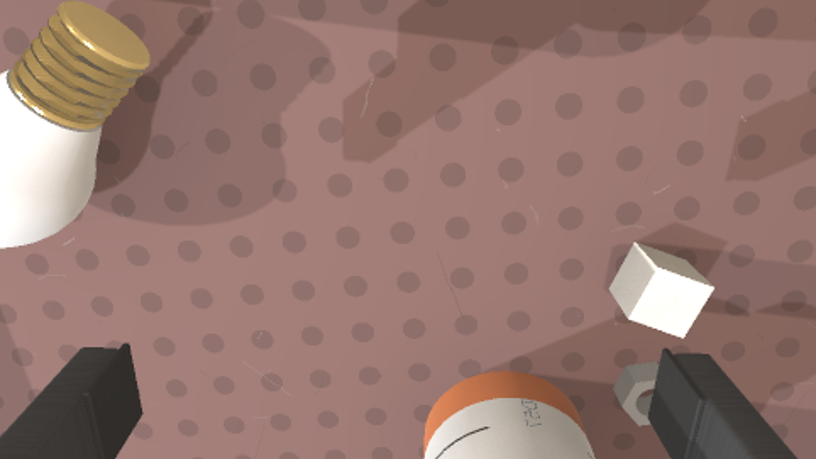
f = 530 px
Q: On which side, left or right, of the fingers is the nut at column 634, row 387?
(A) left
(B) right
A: (B)
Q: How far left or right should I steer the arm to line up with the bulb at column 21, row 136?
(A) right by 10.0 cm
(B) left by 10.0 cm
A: (B)
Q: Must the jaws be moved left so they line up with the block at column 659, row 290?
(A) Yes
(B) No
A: (B)
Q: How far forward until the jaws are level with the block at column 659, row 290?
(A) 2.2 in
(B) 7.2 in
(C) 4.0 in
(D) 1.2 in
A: (A)
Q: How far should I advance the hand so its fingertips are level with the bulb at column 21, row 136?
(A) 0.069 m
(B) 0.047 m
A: (B)
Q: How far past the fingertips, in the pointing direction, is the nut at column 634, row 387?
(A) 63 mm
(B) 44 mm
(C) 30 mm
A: (A)
